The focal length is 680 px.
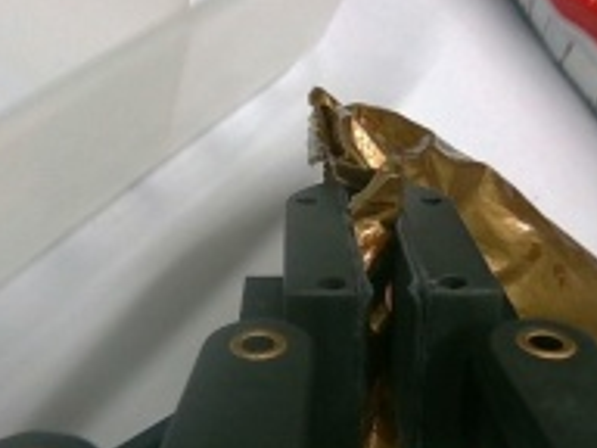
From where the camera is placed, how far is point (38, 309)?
133mm

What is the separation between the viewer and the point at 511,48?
0.240 m

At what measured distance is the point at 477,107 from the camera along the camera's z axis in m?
0.214

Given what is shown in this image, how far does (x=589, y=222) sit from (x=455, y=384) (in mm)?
135

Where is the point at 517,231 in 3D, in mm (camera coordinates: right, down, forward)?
(42, 2, 129)

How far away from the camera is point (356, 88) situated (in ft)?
0.663

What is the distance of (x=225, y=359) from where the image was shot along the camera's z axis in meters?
0.073

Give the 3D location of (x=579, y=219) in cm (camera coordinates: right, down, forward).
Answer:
(8.4, -0.1, 19.8)

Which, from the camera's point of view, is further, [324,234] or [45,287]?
[45,287]

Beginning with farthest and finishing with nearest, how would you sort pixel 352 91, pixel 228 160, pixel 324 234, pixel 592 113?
pixel 592 113, pixel 352 91, pixel 228 160, pixel 324 234

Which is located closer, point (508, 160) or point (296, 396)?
point (296, 396)

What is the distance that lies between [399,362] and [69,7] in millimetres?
101

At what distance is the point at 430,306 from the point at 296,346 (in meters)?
0.018

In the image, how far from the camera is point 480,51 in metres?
0.232

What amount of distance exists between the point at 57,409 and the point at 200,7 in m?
0.076

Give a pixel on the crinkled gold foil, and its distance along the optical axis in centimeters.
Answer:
(368,219), 10.9 centimeters

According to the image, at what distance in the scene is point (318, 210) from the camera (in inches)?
4.19

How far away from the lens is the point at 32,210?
11.5 cm
